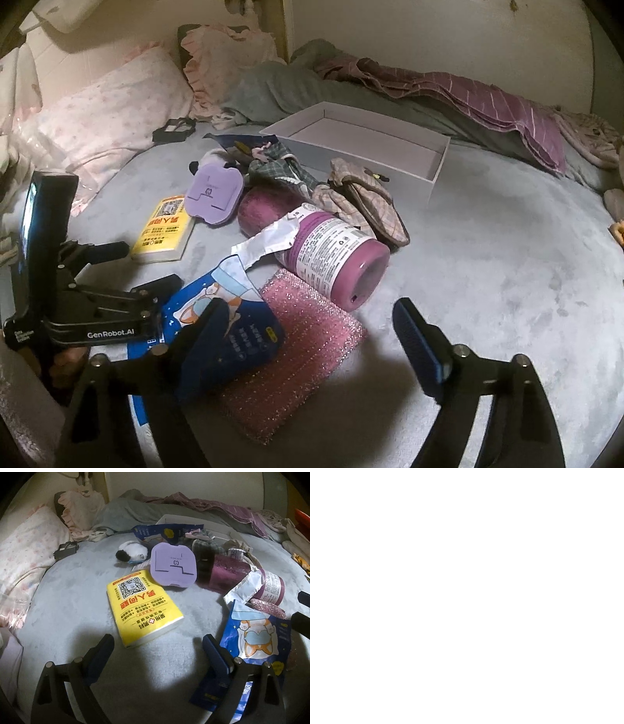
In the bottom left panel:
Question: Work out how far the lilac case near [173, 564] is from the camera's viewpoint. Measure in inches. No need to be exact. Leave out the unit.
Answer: 6

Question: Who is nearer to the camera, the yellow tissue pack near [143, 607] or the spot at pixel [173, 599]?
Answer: yellow tissue pack near [143, 607]

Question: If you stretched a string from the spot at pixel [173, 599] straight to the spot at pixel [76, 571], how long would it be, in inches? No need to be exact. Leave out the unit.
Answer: 10

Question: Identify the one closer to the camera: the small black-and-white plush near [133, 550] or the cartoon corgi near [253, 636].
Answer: cartoon corgi

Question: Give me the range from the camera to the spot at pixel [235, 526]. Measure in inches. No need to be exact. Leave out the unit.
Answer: 16

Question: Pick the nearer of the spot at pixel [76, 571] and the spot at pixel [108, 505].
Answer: spot at pixel [76, 571]

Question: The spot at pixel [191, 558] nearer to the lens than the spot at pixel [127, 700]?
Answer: No.

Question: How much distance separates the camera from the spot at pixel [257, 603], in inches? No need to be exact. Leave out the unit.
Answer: 5

